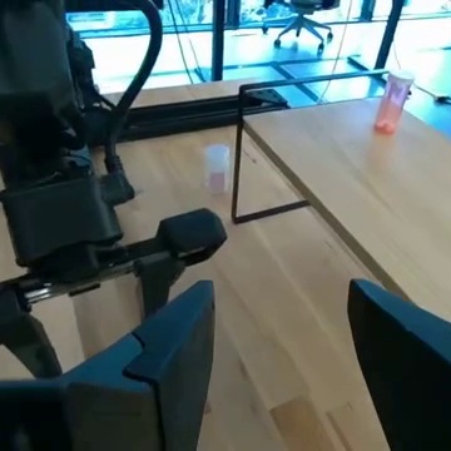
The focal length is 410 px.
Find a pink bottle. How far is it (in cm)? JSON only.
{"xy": [401, 79], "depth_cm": 38.8}
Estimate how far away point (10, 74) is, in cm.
18.4
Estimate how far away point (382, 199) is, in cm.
33.7
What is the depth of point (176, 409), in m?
0.069
